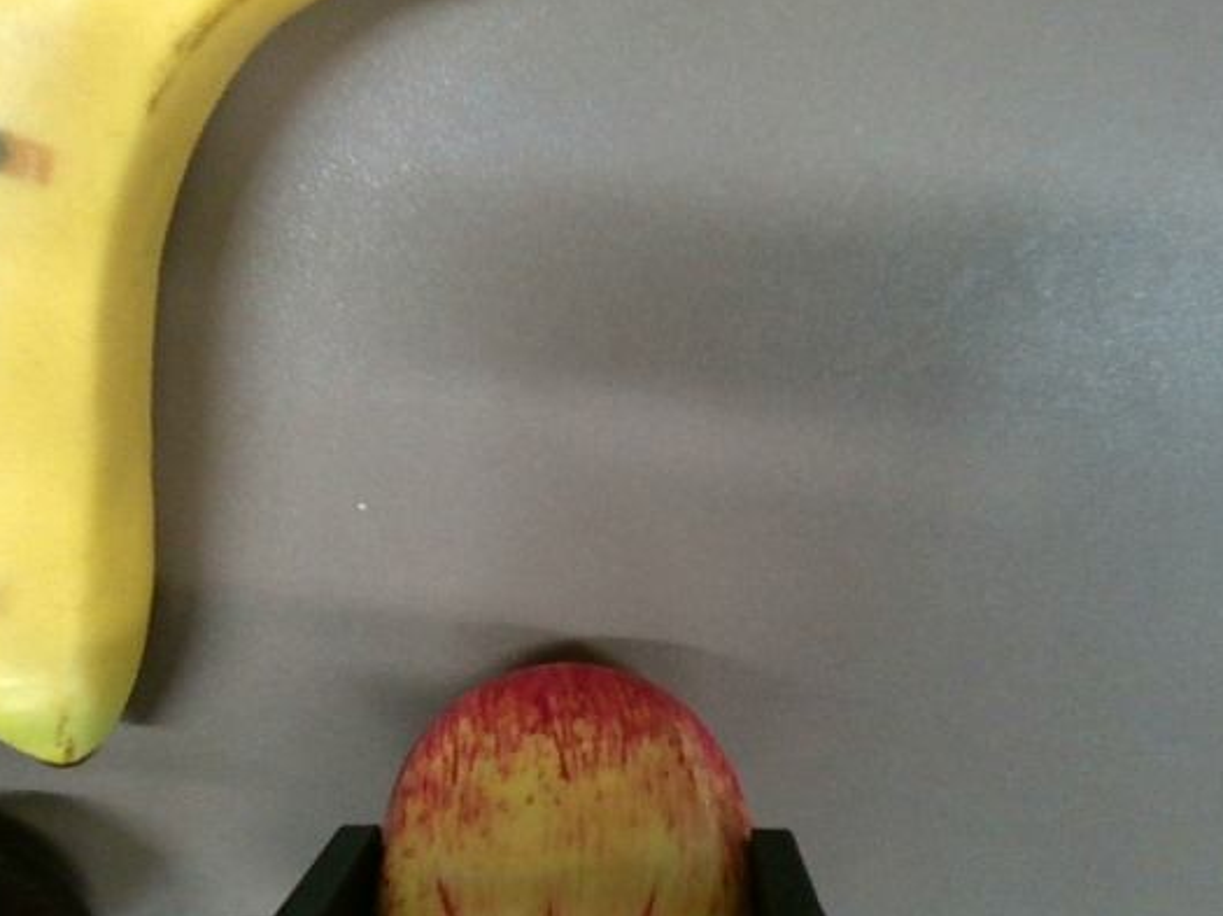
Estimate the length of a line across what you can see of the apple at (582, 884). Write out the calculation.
True span ≈ 5.6 cm
Edge pixels: (383, 884), (746, 884)
Apparent span = 746 - 383 = 363 px
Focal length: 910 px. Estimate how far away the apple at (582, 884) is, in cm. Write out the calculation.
Depth = focal length × true span / apparent span = 910 × 5.6 / 363 = 14.0 cm
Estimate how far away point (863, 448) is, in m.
0.174
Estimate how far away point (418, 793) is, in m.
0.146
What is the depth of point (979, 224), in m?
0.161
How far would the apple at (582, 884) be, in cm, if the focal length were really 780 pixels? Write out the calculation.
Depth = focal length × true span / apparent span = 780 × 5.6 / 363 = 12.0 cm
